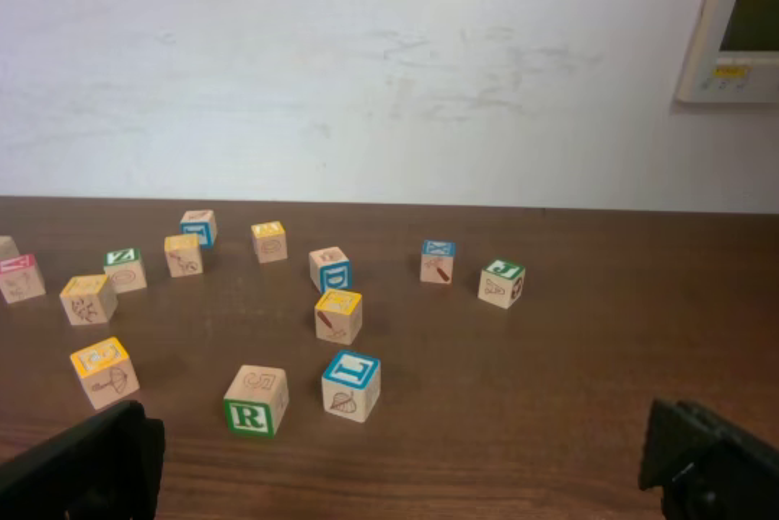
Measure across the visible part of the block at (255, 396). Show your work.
Actual span: about 4.3 cm
Endpoints: (253, 436), (258, 366)
Apparent span = sqrt((258 - 253)^2 + (436 - 366)^2) = 70 px
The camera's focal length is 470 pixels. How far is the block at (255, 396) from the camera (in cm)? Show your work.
Depth = focal length * actual span / apparent span = 470 * 4.3 / 70 = 28.9 cm
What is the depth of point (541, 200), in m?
0.625
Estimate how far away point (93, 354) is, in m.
0.320
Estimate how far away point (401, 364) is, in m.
0.359
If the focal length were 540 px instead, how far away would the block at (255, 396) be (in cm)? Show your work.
Depth = focal length * actual span / apparent span = 540 * 4.3 / 70 = 33.2 cm
